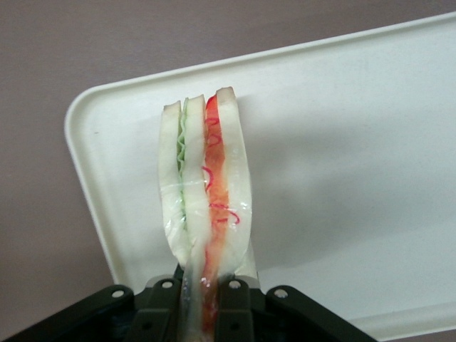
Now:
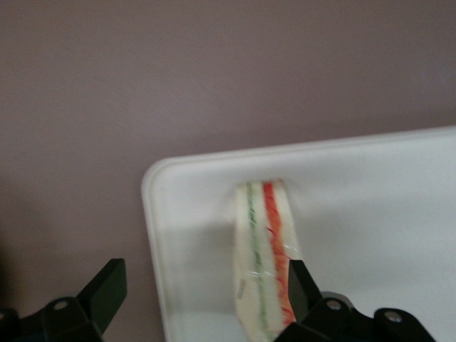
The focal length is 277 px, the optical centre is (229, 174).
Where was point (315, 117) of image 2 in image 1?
[293, 10]
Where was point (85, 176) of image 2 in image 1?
out of view
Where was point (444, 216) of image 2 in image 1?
out of view
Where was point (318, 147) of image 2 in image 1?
[300, 53]
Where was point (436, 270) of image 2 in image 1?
out of view
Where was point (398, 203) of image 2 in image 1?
[414, 124]
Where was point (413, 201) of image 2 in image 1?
[434, 121]
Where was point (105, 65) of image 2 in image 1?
out of view
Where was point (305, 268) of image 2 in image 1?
on the gripper
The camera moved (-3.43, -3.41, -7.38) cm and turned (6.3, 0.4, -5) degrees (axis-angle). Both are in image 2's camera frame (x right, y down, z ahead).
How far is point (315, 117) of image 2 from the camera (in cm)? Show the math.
In image 1: (293, 10)
Lens distortion: small
Without the rotation = (293, 10) rotated by (-6.3, -0.4, 5) degrees = (300, 55)
Parallax in y = 55 - 117 = -62 px
Pixels from centre = 55 - 174 = -119 px
Depth = (focal length * move down - pixels from centre * move ahead) / parallax = (277 * (-3.41) - (-119) * (-7.38)) / (-62) = (-944.57 - 878.22) / (-62) = -1822.79 / (-62) = 29.4 cm
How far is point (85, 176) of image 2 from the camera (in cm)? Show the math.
In image 1: out of view, so can't triangulate
Depth: about 29.4 cm
